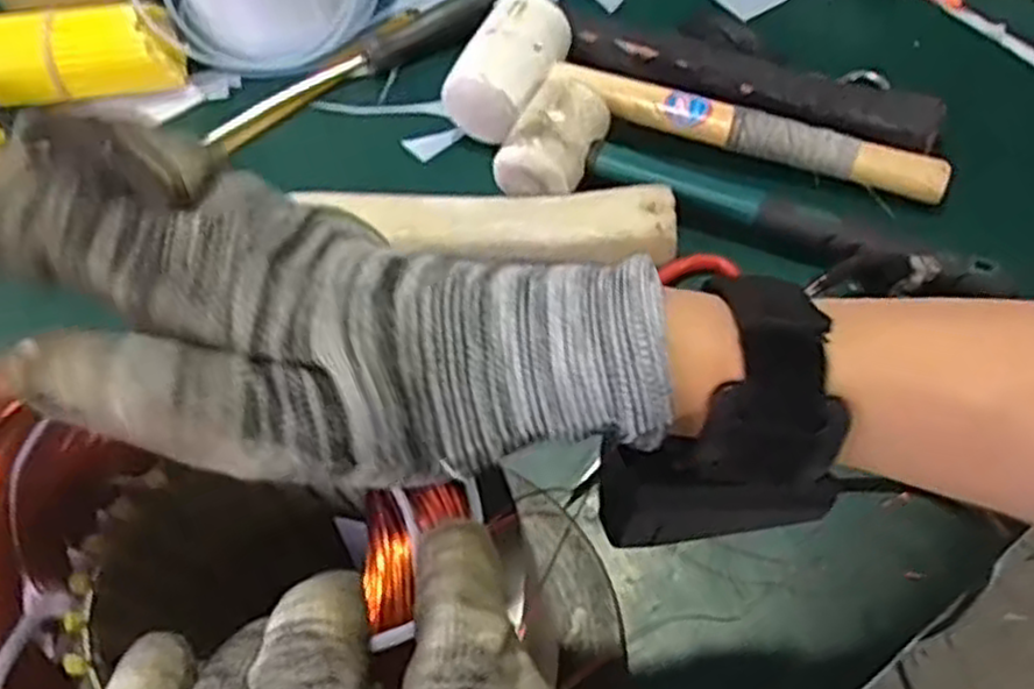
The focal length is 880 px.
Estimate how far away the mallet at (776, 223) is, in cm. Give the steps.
Edges: (510, 132), (1016, 297)
Physical size ≈ 29.0 cm
Size in pixels = √((1016 - 510)² + (297 - 132)²) = 532 px
Depth = focal length × physical size / size in pixels = 880 × 29.0 / 532 = 48.0 cm
